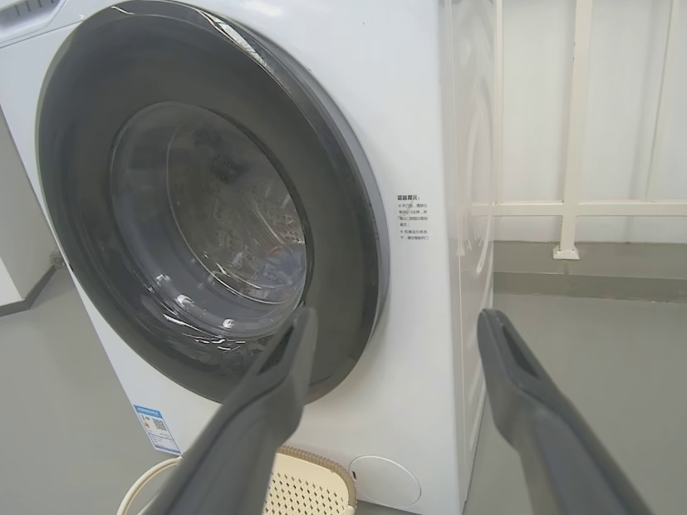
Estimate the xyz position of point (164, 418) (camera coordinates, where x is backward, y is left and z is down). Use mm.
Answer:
(-729, 316, 284)

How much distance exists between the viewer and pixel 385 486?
0.57 m

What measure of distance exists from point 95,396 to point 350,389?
2.765 ft

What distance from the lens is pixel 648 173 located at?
1.07 m

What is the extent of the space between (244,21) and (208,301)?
1.258 feet

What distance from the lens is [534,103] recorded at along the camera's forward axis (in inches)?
45.92

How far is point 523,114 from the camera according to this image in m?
1.19

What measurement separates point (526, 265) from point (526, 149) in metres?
0.36

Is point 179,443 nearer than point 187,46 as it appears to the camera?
No

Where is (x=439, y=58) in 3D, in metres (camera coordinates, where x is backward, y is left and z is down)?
(-0.343, -0.079, -0.165)

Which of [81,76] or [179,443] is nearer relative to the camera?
[81,76]

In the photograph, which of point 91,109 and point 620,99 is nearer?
point 91,109

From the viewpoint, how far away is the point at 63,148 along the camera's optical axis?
529 millimetres

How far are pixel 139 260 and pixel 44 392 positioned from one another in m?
0.80

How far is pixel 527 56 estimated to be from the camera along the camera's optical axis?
113.5 cm

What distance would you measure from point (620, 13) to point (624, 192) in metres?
0.47

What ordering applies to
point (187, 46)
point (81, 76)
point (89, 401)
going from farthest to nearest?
point (89, 401), point (81, 76), point (187, 46)

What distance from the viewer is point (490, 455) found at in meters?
0.67

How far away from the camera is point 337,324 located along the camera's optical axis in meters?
0.45

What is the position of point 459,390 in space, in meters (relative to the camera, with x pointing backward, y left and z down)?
(-0.472, -0.140, 0.161)

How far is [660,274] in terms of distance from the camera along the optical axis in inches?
39.82

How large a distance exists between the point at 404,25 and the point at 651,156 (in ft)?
3.53

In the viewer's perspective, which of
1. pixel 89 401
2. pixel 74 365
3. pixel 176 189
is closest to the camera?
pixel 176 189
